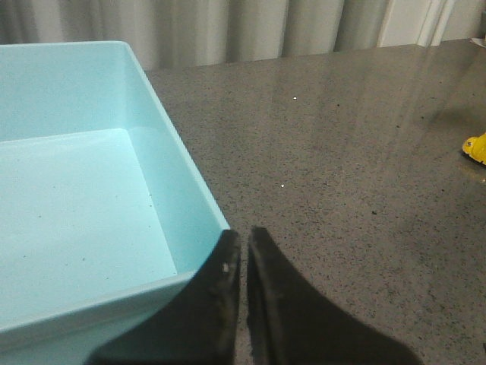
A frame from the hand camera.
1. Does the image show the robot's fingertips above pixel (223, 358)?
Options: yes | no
yes
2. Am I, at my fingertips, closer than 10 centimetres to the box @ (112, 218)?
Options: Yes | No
No
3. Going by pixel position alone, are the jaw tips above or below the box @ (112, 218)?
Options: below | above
below
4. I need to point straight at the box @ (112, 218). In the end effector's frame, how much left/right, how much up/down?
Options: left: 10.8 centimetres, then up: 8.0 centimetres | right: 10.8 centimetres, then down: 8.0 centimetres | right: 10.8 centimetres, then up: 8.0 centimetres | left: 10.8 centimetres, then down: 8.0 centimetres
left: 10.8 centimetres, then down: 8.0 centimetres
